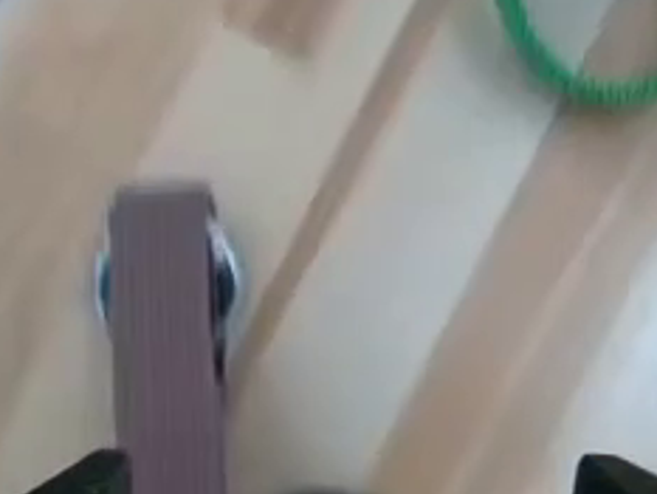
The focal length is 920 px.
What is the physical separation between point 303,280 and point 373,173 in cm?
3.2

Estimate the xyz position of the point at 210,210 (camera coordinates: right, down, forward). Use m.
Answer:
(-0.028, -0.008, 0.218)

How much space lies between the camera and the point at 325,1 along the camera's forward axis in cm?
23.9

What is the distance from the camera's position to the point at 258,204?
0.765 ft

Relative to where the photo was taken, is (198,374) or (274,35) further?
(274,35)

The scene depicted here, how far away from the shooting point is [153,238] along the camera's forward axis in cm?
21.4

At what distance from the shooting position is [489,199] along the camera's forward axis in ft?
0.767

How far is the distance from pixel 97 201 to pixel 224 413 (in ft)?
0.205

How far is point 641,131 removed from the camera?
0.774 ft

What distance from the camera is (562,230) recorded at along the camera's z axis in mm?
233

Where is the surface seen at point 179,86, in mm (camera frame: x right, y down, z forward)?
(-38, -40, 236)

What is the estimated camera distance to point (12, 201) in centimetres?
23.3

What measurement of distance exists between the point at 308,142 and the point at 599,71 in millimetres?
74

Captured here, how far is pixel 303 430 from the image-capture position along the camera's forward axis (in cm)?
22.7

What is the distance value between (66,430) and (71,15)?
106mm

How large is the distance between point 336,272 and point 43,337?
0.250ft

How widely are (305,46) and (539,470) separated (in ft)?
0.395

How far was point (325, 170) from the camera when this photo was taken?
0.234m

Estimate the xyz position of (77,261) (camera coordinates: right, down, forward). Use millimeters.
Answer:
(-64, 4, 231)

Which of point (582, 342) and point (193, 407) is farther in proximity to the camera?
point (582, 342)
